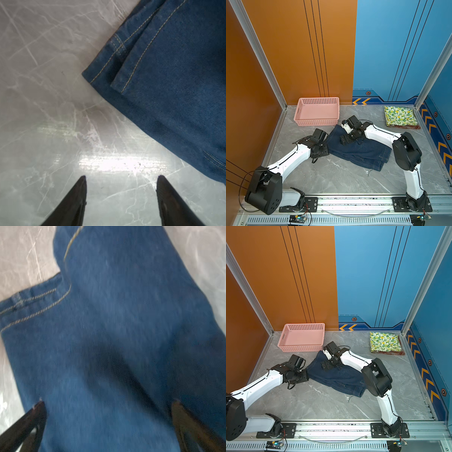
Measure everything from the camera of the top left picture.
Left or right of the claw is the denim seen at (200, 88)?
right

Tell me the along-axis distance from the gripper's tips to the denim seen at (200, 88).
roughly 76 mm

